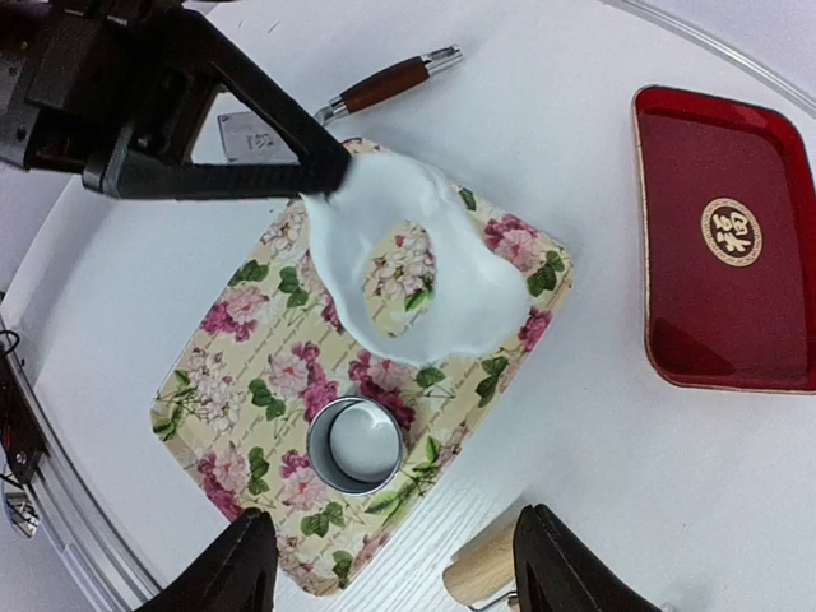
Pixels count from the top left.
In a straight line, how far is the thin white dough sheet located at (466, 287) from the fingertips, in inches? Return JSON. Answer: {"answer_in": 4.3}
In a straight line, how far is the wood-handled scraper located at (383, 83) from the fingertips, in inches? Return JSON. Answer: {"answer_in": 13.5}
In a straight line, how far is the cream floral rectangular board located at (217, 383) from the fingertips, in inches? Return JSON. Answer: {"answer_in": 10.7}
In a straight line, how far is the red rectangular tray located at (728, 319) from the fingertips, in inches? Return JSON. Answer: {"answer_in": 11.0}
